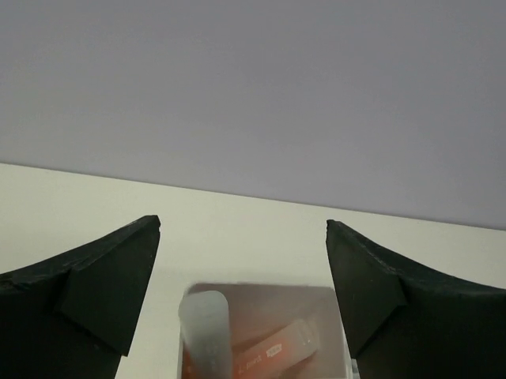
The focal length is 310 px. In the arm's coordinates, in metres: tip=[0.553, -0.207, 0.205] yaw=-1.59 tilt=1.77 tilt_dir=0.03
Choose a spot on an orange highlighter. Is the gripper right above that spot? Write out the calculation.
Orange highlighter: at (294, 343)
Spot straight below the gripper: (221, 284)
Gap right in the image ≈ 0.058 m
Gap up in the image ≈ -0.007 m
Image right, in the arm's axes = (cos(yaw), sin(yaw)) = (cos(-1.59), sin(-1.59)) = (-0.019, -1.000)
Image up, in the arm's axes = (-sin(yaw), cos(yaw)) = (1.000, -0.019)
Move = gap right * image right + gap up * image up = 0.058 * (-0.019, -1.000) + (-0.007) * (1.000, -0.019) = (-0.008, -0.058) m
Goal = tip + move = (0.553, -0.207) + (-0.008, -0.058) = (0.545, -0.265) m
Length of the move = sqrt((-0.008)^2 + (-0.058)^2) = 0.059 m
Lined up (within 0.02 m)? 0.059 >= 0.02, so no
